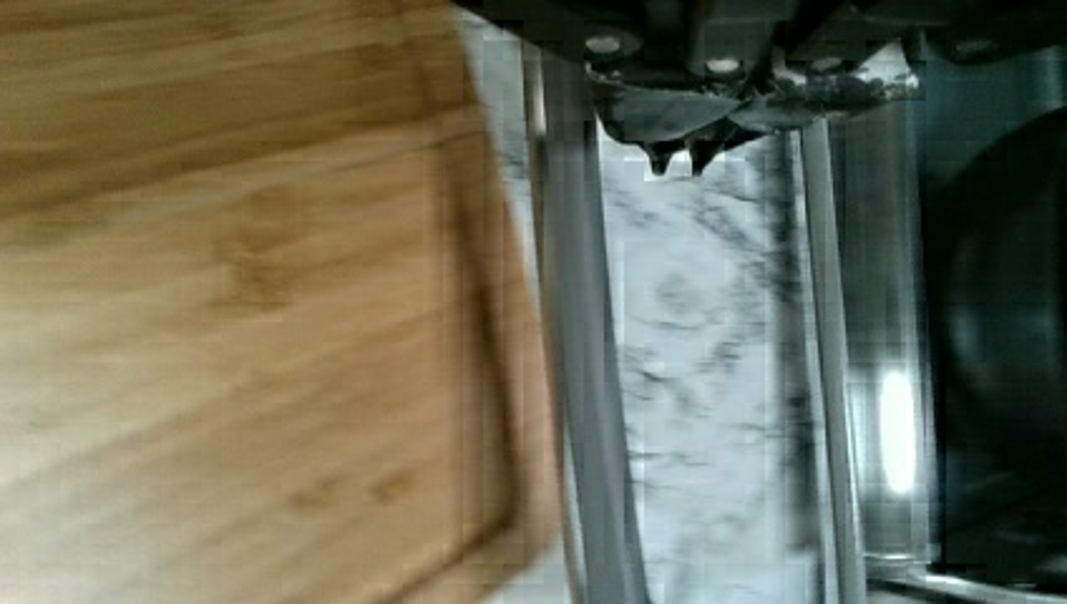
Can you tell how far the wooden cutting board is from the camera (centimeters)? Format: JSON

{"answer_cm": 18.7}

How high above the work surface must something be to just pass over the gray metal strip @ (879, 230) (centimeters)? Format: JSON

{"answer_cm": 4.4}

